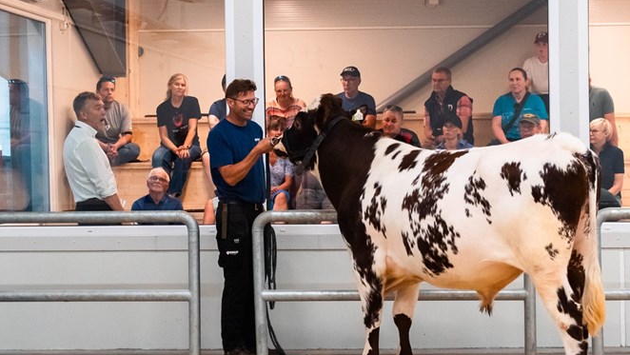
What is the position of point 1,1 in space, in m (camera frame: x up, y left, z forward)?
(1.20, 2.13, 6.54)

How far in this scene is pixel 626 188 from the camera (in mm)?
6187

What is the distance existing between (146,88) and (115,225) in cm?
94

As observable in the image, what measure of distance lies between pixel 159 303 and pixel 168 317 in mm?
115

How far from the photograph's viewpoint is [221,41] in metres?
6.40

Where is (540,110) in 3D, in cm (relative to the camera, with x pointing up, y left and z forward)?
(44, -148, 621)

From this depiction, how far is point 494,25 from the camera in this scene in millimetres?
6257

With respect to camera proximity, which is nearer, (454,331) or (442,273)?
(442,273)

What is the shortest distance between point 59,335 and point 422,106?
2888 millimetres

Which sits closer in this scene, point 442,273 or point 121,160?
point 442,273

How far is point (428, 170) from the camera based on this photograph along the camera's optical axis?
5.16 meters

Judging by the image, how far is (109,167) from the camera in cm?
653

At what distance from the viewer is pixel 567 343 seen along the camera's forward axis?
4.70m

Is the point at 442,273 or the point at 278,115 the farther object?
the point at 278,115

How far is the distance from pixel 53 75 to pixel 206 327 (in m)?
2.01

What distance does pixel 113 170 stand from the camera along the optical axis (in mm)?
6528

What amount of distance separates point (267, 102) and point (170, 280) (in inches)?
53.2

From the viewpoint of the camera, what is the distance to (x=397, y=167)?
5.38 meters

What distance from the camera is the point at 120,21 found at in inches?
256

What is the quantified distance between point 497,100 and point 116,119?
2562mm

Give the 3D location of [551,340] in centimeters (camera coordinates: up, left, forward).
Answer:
(-106, -155, 617)
